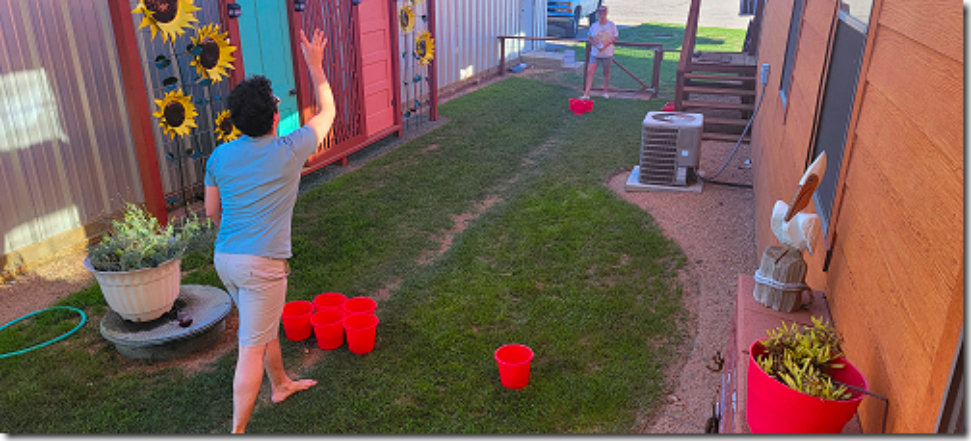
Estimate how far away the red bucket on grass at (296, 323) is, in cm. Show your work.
Edge pixels: (298, 300), (298, 341)
True size ≈ 28.6 cm
Size in pixels = 341 − 300 = 41 px
Focal length ≈ 650 px
Distance = focal length × true size / size in pixels = 650 × 28.6 / 41 = 453.4 cm
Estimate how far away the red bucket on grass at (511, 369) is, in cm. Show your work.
Edge pixels: (514, 344), (514, 389)
True size ≈ 27.7 cm
Size in pixels = 389 − 344 = 45 px
Distance = focal length × true size / size in pixels = 650 × 27.7 / 45 = 400.1 cm
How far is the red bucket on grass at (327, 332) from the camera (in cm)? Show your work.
Edge pixels: (327, 309), (327, 350)
True size ≈ 28.0 cm
Size in pixels = 350 − 309 = 41 px
Distance = focal length × true size / size in pixels = 650 × 28.0 / 41 = 443.9 cm
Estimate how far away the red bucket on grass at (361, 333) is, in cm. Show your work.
Edge pixels: (361, 312), (361, 355)
True size ≈ 28.0 cm
Size in pixels = 355 − 312 = 43 px
Distance = focal length × true size / size in pixels = 650 × 28.0 / 43 = 423.3 cm
